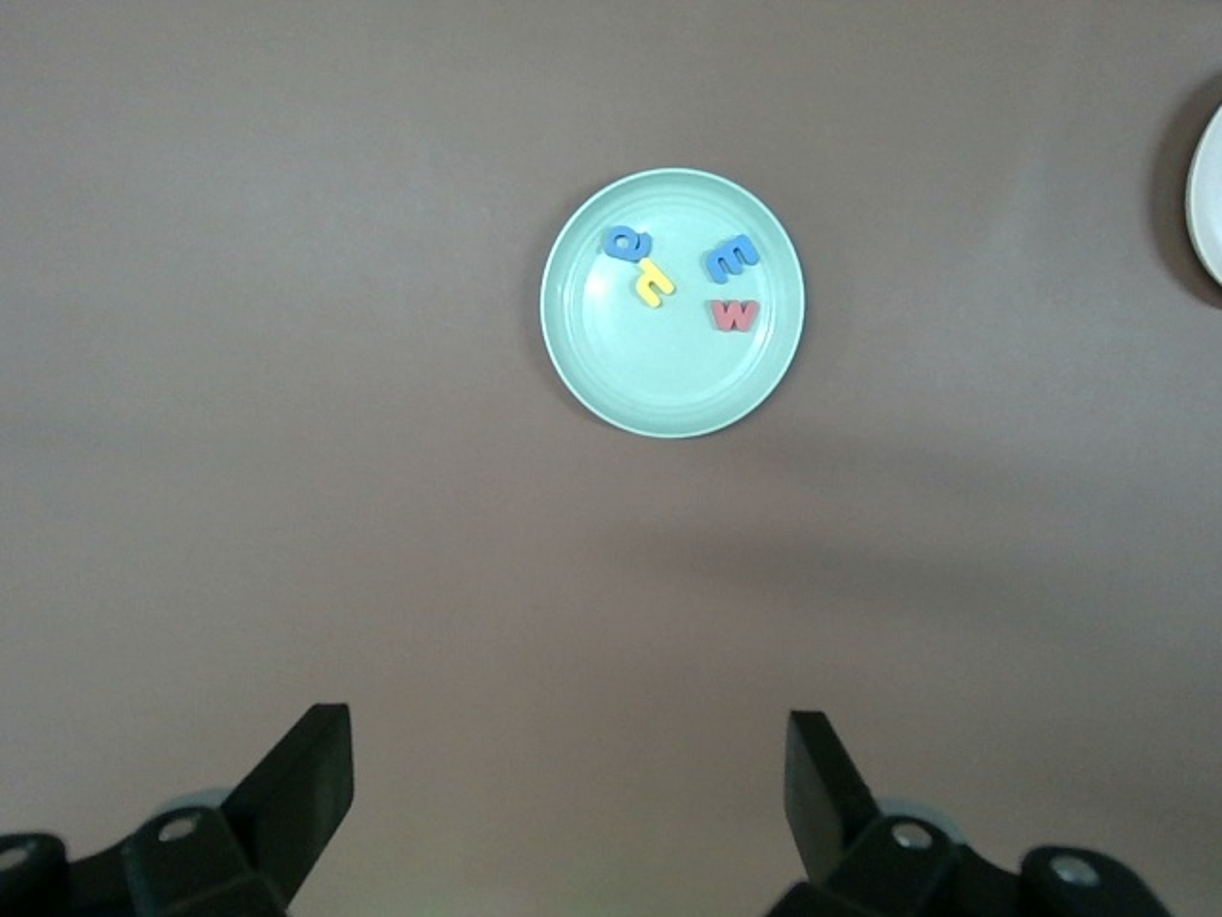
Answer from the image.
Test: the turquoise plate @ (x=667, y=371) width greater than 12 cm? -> Yes
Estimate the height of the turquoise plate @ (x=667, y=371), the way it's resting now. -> 2.2 cm
